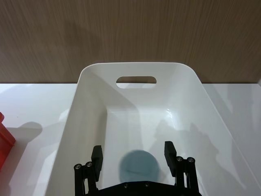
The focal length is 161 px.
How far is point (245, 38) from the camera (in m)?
0.353
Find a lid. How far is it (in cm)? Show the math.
Location: (138, 167)
Edge pixels: (119, 166), (159, 165)
Size in the image = √((159 - 119)² + (166 - 165)²) = 40 px
Actual size ≈ 6.9 cm
Distance = focal length · actual size / size in the image = 161 · 6.9 / 40 = 27.8 cm
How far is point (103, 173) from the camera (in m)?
0.270
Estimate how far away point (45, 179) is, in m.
0.261
